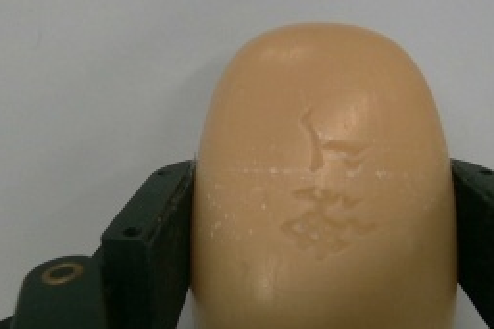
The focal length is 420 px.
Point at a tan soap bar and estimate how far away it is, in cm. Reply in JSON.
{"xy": [323, 214], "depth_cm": 7.6}
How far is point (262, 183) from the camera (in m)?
0.079
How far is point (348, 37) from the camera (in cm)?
9.4
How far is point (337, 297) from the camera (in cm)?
7.2
